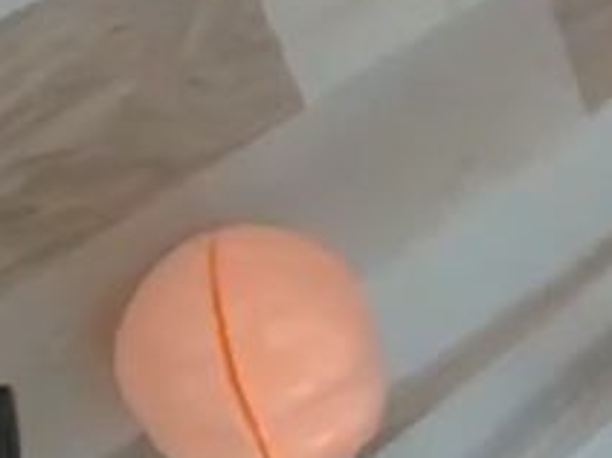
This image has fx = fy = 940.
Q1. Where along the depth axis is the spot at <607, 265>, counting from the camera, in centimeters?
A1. 26.7

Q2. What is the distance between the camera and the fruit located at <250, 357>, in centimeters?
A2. 16.5

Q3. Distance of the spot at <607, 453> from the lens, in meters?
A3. 0.281

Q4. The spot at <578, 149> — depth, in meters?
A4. 0.255

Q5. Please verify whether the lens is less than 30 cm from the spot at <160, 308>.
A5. yes

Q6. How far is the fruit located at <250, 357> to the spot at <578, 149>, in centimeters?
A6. 12.9

